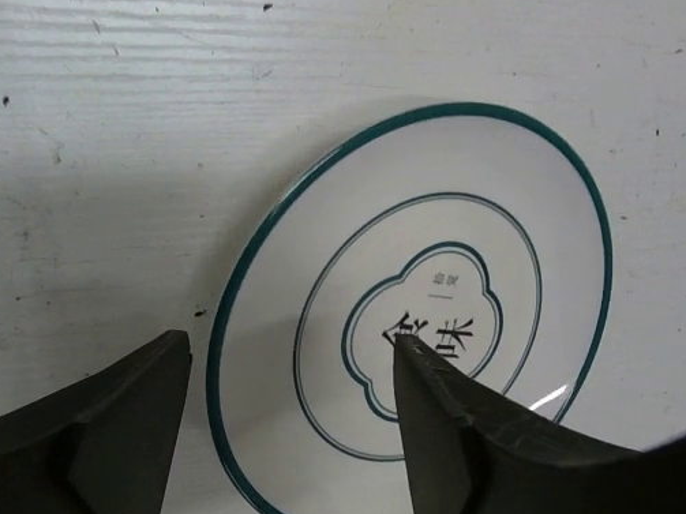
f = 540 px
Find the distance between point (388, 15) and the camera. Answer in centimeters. ~19.0 centimeters
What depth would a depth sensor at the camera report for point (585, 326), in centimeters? ~26.8 centimeters
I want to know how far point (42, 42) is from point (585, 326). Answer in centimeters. ~25.5 centimeters
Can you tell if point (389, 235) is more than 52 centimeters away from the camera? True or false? false
